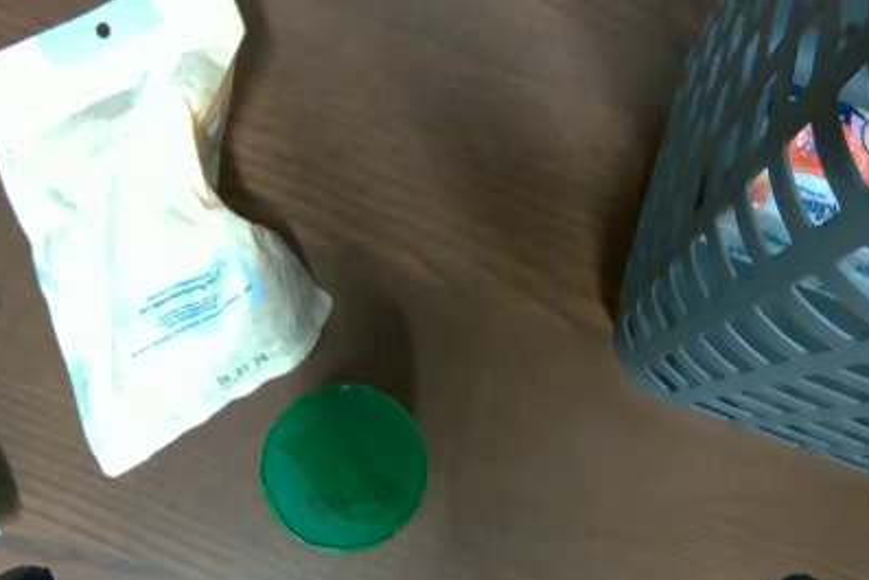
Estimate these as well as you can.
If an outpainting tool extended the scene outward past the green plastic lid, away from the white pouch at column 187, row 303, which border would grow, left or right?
right
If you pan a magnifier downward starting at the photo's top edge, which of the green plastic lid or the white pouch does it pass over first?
the white pouch
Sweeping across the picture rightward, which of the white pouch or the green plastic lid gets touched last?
the green plastic lid
